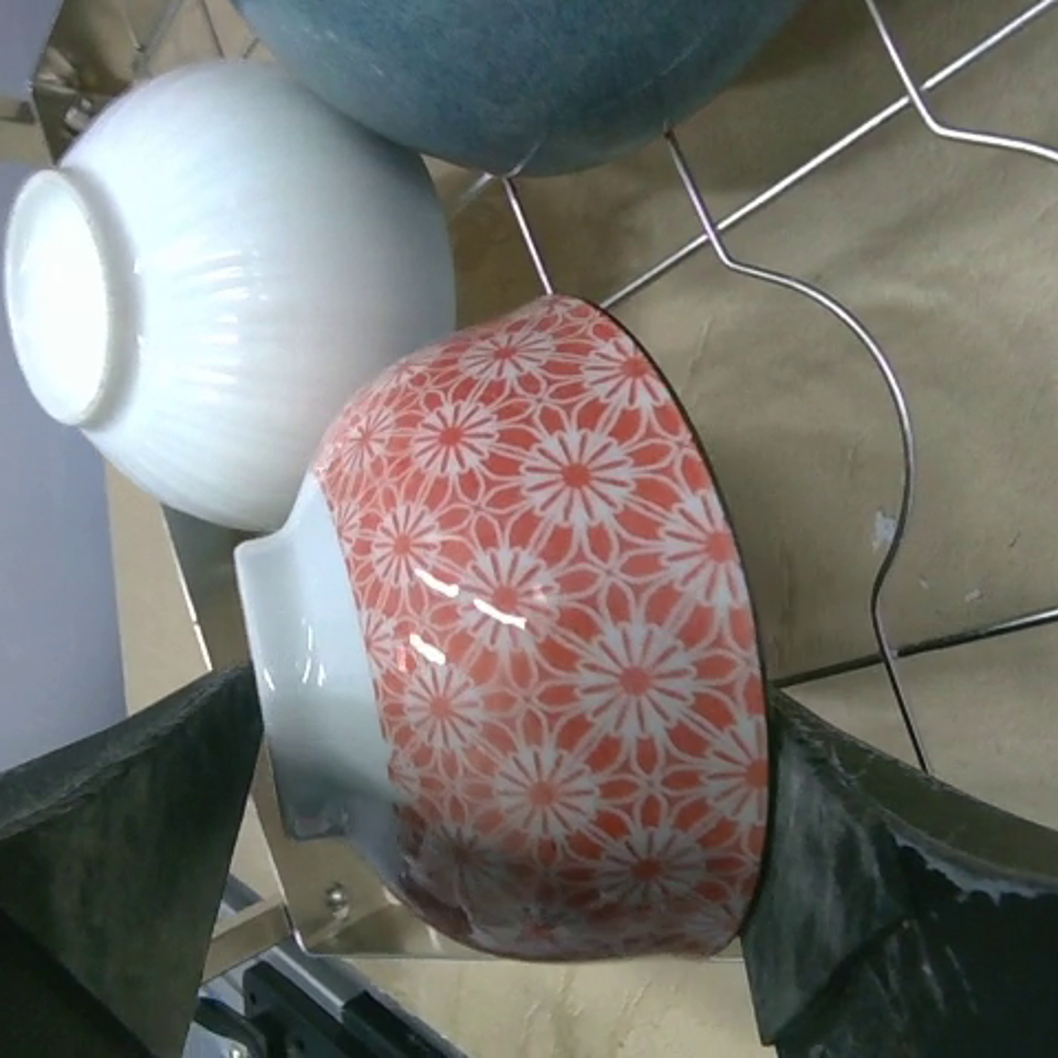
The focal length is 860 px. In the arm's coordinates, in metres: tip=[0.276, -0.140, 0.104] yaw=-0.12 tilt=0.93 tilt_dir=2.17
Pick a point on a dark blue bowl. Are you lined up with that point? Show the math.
Dark blue bowl: pixel (499, 87)
Spot straight below the gripper: (735, 586)
Offset right in the image ≈ -0.003 m
Offset up in the image ≈ 0.098 m
Image right, in the arm's axes = (cos(yaw), sin(yaw)) = (cos(-0.12), sin(-0.12)) = (0.993, -0.120)
Image up, in the arm's axes = (-sin(yaw), cos(yaw)) = (0.120, 0.993)
Move = offset right × image right + offset up × image up = -0.003 × (0.993, -0.120) + 0.098 × (0.120, 0.993) = (0.009, 0.098) m
Target = tip + move = (0.276, -0.140) + (0.009, 0.098) = (0.285, -0.042) m
Distance to move = √(0.009² + 0.098²) = 0.098 m
Lined up (within 0.02 m)? 0.098 ≥ 0.02, so no
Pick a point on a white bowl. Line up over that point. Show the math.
White bowl: pixel (228, 254)
Spot straight below the gripper: (735, 586)
Offset right in the image ≈ -0.065 m
Offset up in the image ≈ 0.076 m
Image right, in the arm's axes = (cos(yaw), sin(yaw)) = (cos(-0.12), sin(-0.12)) = (0.993, -0.120)
Image up, in the arm's axes = (-sin(yaw), cos(yaw)) = (0.120, 0.993)
Move = offset right × image right + offset up × image up = -0.065 × (0.993, -0.120) + 0.076 × (0.120, 0.993) = (-0.055, 0.083) m
Target = tip + move = (0.276, -0.140) + (-0.055, 0.083) = (0.221, -0.057) m
Distance to move = √((-0.055)² + 0.083²) = 0.100 m
Already lined up (within 0.02 m)? 0.100 ≥ 0.02, so no
